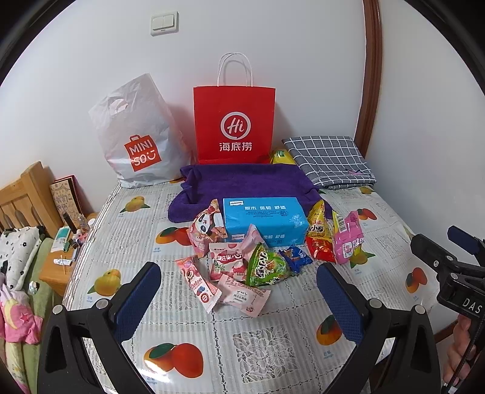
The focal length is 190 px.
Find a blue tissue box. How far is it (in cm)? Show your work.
Position in the image: (280, 220)
Edges: (225, 222), (307, 221)
Apparent size = sqrt((307 - 225)**2 + (222 - 221)**2) = 82 px
Physical size ~ 15.1 cm
Distance = focal length * physical size / apparent size = 190 * 15.1 / 82 = 35.0 cm
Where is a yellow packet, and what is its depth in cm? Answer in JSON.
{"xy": [282, 156], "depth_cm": 59.2}
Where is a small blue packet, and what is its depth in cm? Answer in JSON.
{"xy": [293, 255], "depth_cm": 31.6}
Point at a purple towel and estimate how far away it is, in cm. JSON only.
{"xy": [208, 182], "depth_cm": 52.6}
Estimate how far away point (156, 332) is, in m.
0.208
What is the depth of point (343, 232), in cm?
31.6
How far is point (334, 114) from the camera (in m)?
0.613
